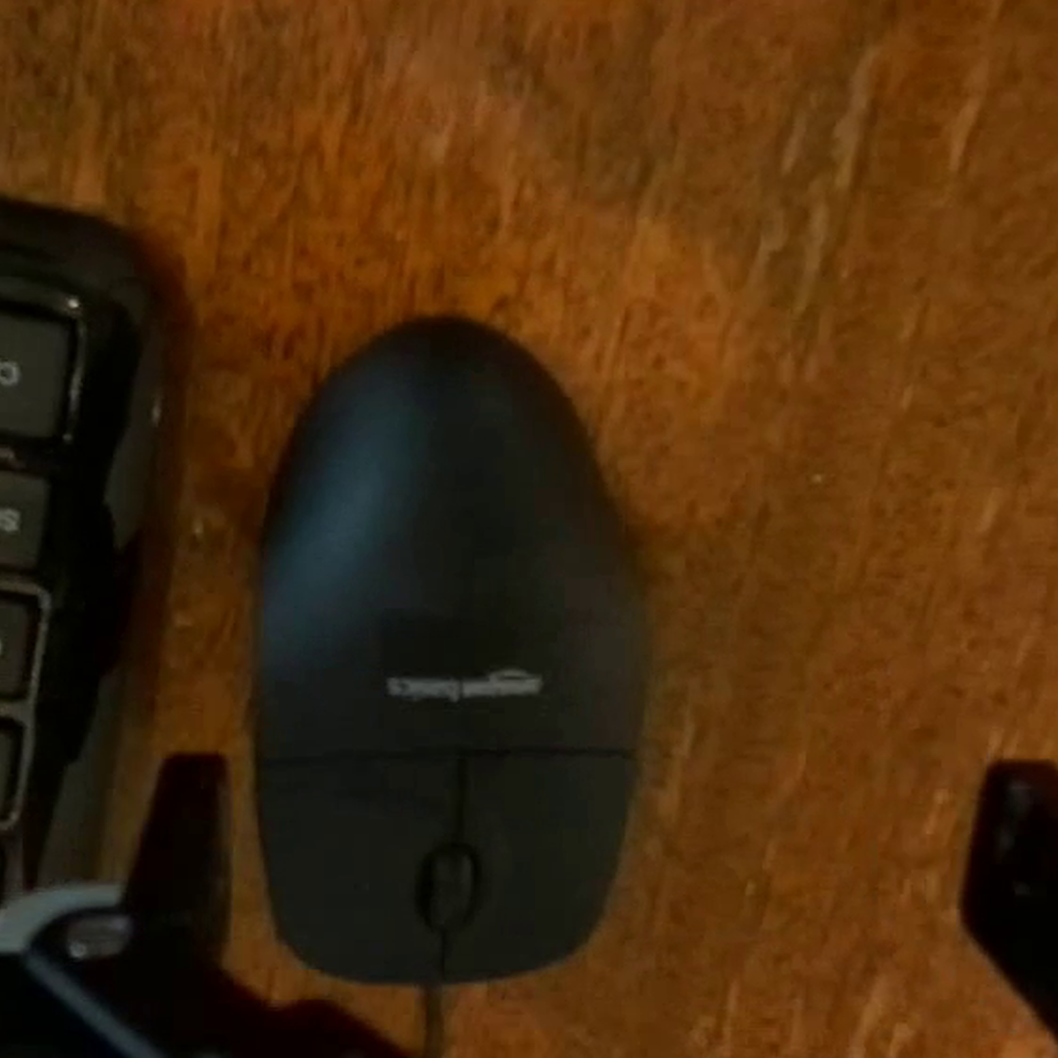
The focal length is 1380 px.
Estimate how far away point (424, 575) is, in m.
0.20
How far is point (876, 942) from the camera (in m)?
0.25
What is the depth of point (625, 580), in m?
0.21
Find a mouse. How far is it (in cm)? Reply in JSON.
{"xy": [448, 580], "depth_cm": 19.6}
